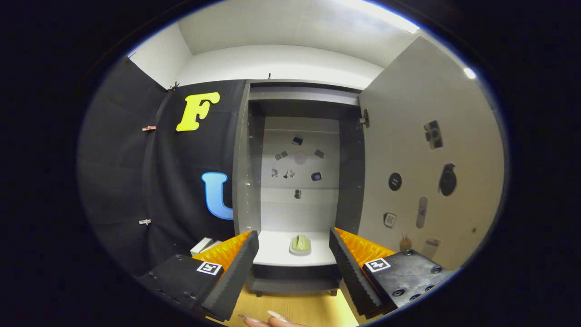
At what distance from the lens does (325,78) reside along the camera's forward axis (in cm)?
91.3

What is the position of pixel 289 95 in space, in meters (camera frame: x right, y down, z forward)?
(-0.013, -0.271, 0.423)

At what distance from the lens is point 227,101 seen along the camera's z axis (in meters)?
0.80

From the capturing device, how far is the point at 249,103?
437mm

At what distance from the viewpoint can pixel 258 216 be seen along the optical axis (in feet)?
1.97

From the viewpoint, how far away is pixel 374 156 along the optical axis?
0.38 metres

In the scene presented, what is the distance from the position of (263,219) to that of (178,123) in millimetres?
882

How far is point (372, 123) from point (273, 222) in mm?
601

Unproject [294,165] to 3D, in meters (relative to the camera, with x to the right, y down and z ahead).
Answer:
(0.004, -0.017, 0.659)

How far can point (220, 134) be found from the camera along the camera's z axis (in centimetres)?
78.4

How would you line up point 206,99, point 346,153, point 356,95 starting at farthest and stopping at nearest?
point 206,99 > point 346,153 > point 356,95

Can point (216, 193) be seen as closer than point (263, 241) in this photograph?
No

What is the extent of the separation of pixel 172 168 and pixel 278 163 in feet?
2.22

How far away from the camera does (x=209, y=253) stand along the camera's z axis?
8.9 cm

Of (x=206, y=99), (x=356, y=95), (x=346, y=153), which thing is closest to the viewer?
(x=356, y=95)

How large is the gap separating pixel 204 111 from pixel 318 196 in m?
0.89

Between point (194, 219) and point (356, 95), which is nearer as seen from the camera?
point (356, 95)

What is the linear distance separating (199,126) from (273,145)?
0.54 meters

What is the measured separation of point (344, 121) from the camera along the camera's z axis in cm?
59.4

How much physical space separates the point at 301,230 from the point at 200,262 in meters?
0.63

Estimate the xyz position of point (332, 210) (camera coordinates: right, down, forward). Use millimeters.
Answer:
(181, 218, 642)

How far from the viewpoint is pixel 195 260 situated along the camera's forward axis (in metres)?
0.07
